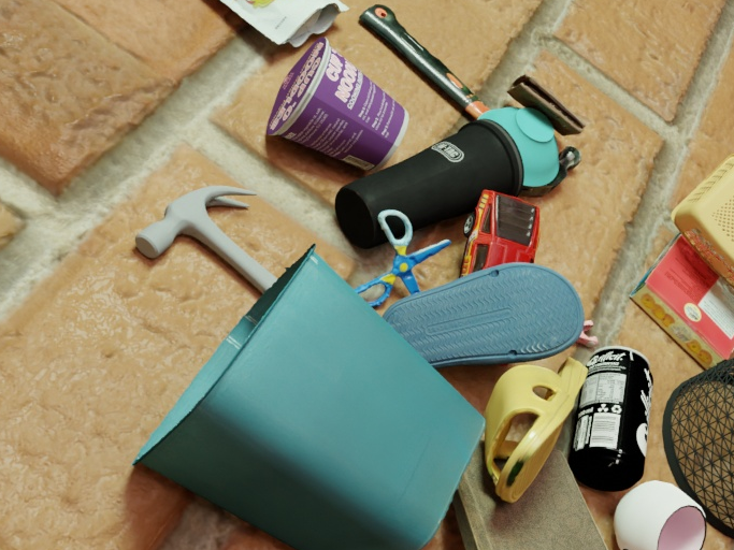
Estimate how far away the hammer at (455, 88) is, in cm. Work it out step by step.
Edge pixels: (380, 4), (554, 186)
Physical span across the view ≈ 32.4 cm
Apparent span = √((554 − 380)² + (186 − 4)²) = 252 px
Focal length ≈ 990 px
Depth = focal length × physical span / apparent span = 990 × 32.4 / 252 = 127.3 cm
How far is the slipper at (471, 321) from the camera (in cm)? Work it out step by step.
Edge pixels: (402, 337), (578, 293)
Physical span across the view ≈ 18.8 cm
Apparent span = √((578 − 402)² + (337 − 293)²) = 181 px
Depth = focal length × physical span / apparent span = 990 × 18.8 / 181 = 102.8 cm
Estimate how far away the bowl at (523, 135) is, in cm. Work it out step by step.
Edge pixels: (503, 107), (553, 182)
Physical span across the view ≈ 11.2 cm
Apparent span = √((553 − 503)² + (182 − 107)²) = 90 px
Depth = focal length × physical span / apparent span = 990 × 11.2 / 90 = 123.2 cm
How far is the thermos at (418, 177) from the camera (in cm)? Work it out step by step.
Edge pixels: (336, 219), (518, 151)
Physical span across the view ≈ 21.9 cm
Apparent span = √((518 − 336)² + (219 − 151)²) = 194 px
Depth = focal length × physical span / apparent span = 990 × 21.9 / 194 = 111.8 cm
